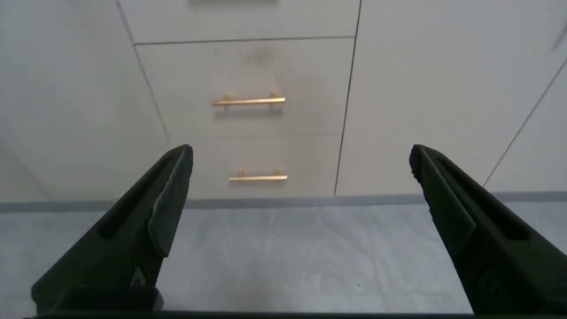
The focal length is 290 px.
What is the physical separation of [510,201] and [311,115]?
2.397 ft

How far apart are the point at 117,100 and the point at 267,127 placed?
1.056ft

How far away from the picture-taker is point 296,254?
2.583ft

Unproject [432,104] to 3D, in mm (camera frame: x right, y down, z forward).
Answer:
(324, -118, 608)

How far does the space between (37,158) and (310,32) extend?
758 millimetres

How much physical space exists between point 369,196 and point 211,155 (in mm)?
495

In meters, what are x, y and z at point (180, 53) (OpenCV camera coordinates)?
(-0.187, -0.195, 0.528)

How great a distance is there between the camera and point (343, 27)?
0.493 metres

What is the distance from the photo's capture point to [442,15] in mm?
478

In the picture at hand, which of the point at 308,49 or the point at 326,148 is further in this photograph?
the point at 326,148

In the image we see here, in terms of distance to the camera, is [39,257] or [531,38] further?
[39,257]

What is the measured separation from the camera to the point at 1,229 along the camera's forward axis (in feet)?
3.007

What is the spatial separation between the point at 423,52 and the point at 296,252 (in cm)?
57.2

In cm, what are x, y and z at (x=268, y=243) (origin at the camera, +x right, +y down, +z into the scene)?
(-3.5, 24.0, 81.7)

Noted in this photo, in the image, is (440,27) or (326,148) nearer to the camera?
(440,27)

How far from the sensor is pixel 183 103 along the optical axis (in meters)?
0.606

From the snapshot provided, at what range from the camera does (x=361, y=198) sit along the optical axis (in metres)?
0.892

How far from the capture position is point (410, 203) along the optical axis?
0.894 m

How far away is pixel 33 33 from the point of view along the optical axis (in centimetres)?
50.3

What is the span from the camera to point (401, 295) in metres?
0.691

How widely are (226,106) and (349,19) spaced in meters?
0.294
